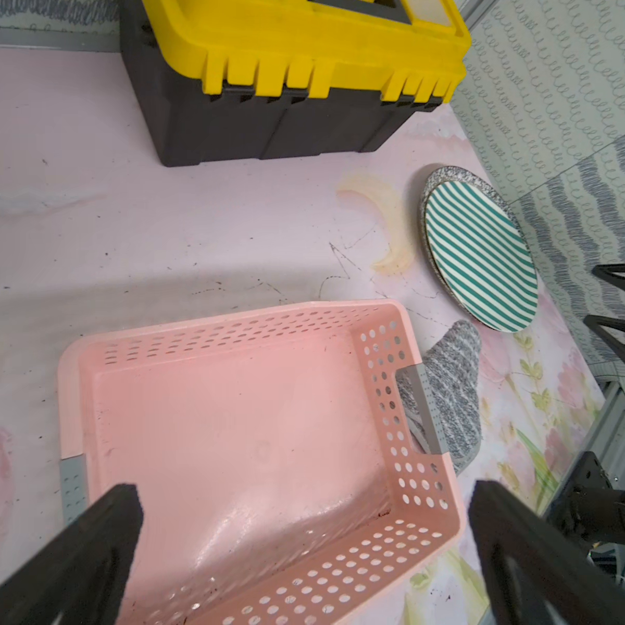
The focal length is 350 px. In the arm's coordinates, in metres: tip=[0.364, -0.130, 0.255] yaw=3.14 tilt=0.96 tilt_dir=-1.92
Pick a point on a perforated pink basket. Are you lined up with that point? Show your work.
Perforated pink basket: pixel (244, 413)
Where the gripper would land if lowered vertically: (184, 479)
Error right in the picture ≈ 0.047 m
Error up in the picture ≈ 0.051 m
Picture right, in the arm's axes = (cos(yaw), sin(yaw)) = (cos(3.14), sin(3.14)) = (-1.000, 0.002)
Picture up, in the arm's axes = (-sin(yaw), cos(yaw)) = (-0.002, -1.000)
Move = error right × picture right + error up × picture up = 0.047 × (-1.000, 0.002) + 0.051 × (-0.002, -1.000) = (-0.047, -0.051) m
Goal = tip + move = (0.364, -0.130) + (-0.047, -0.051) = (0.317, -0.181) m
Distance to move = √((-0.047)² + (-0.051)²) = 0.069 m
Lined up (within 0.02 m)? 0.069 ≥ 0.02, so no
